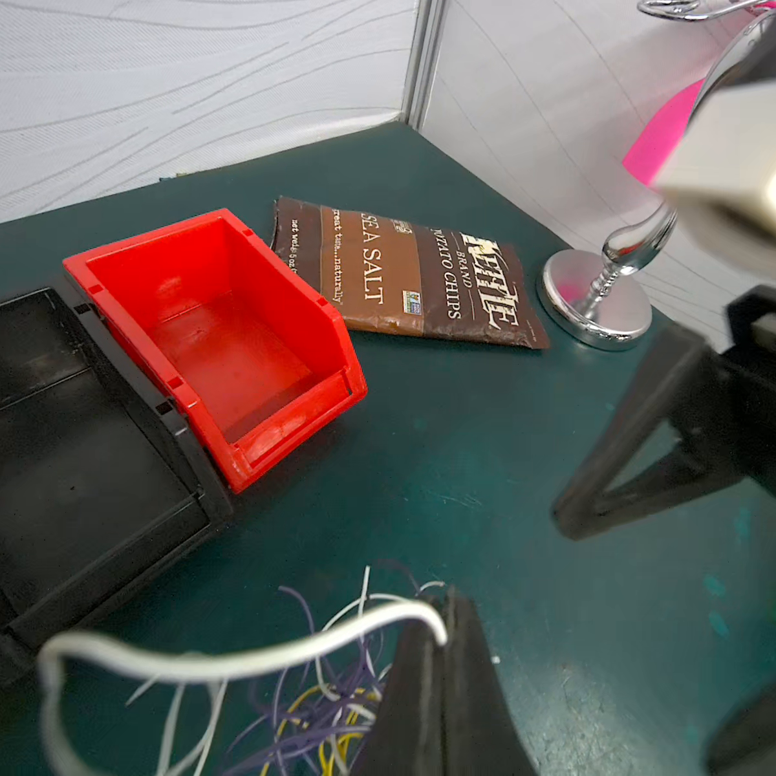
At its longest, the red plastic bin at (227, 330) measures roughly 17.9 cm.
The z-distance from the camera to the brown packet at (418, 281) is 44.4 cm.
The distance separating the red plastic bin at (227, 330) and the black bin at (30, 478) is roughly 15.9 cm.
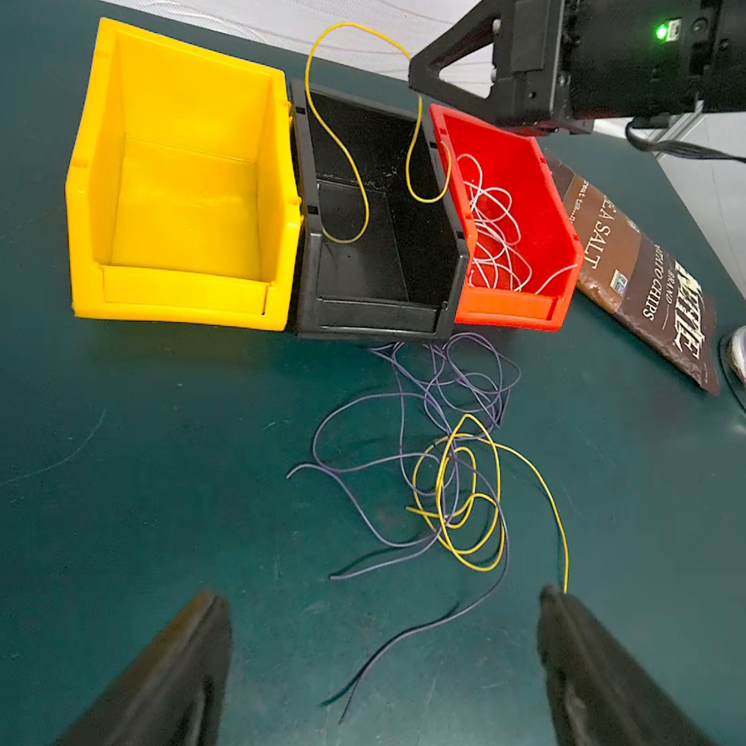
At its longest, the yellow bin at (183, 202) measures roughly 18.2 cm.
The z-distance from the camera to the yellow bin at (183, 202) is 34.7 cm.
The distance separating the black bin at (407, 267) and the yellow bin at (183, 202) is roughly 18.1 cm.
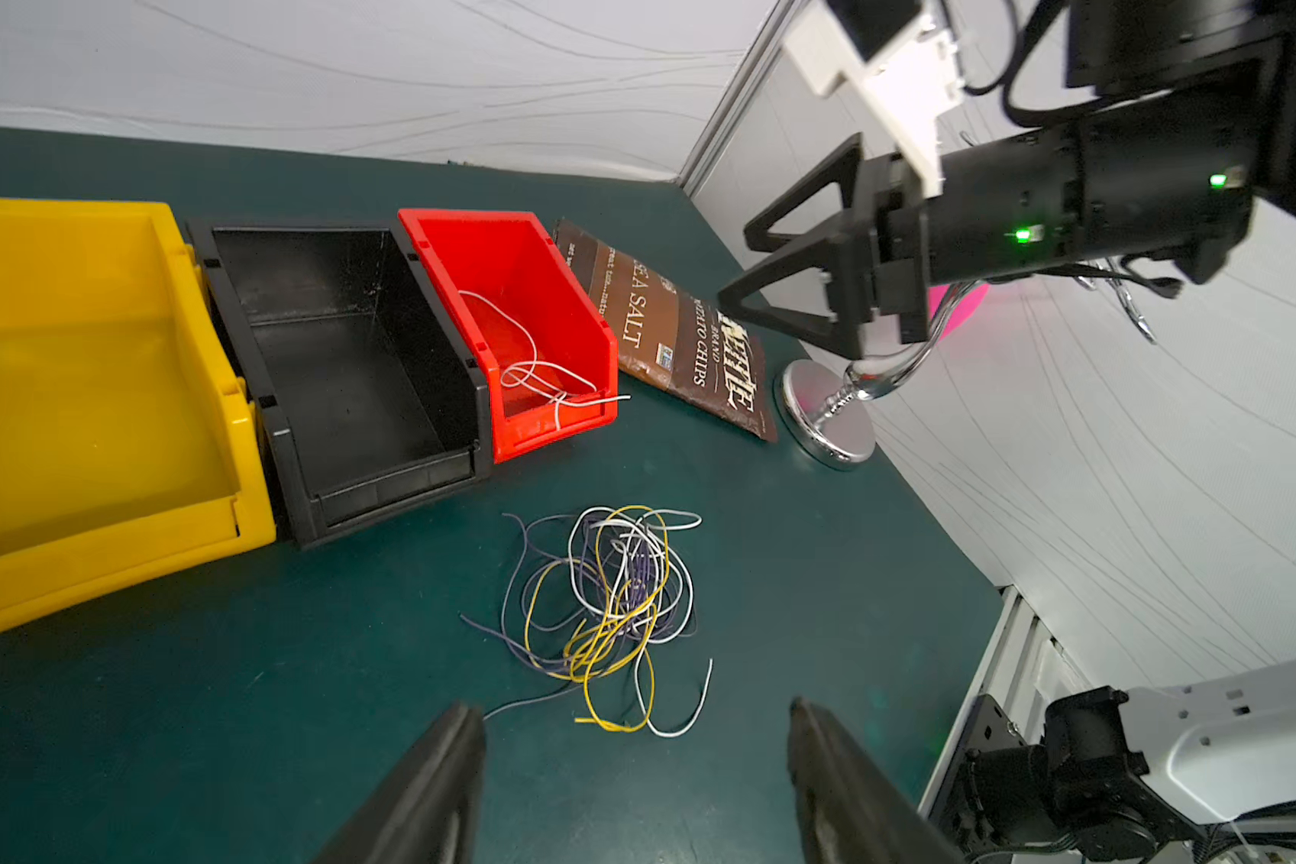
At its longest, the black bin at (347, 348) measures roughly 18.0 cm.
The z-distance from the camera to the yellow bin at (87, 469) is 26.8 cm.
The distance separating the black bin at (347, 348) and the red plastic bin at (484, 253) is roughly 13.2 cm.
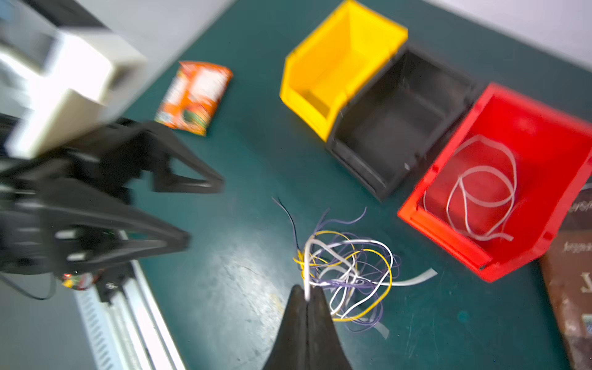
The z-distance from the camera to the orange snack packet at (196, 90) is 44.5 cm.
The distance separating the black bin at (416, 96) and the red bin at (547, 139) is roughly 16.9 cm.
